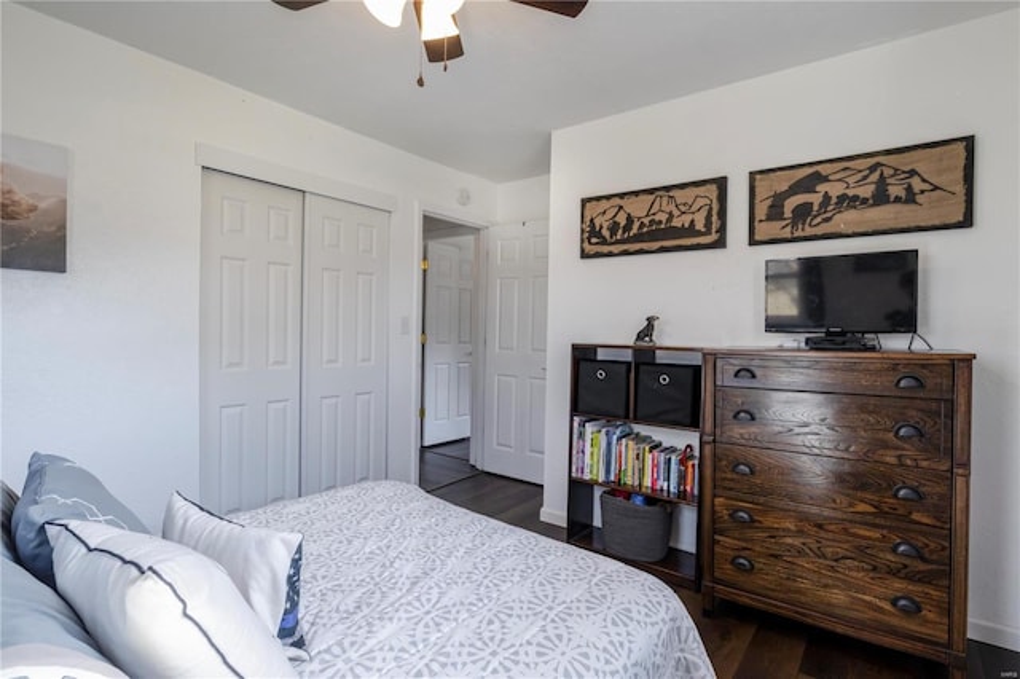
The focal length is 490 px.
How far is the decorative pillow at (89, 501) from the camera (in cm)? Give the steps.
Opposite edges: (30, 458), (147, 531)
Real size ≈ 28.6 cm
Size in pixels = √((147 - 30)² + (531 - 458)²) = 138 px
Distance from the camera = focal length × real size / size in pixels = 490 × 28.6 / 138 = 101.6 cm
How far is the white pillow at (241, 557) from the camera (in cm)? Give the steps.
Opposite edges: (164, 514), (304, 641)
Real size ≈ 36.4 cm
Size in pixels = √((304 - 164)² + (641 - 514)²) = 189 px
Distance from the camera = focal length × real size / size in pixels = 490 × 36.4 / 189 = 94.4 cm
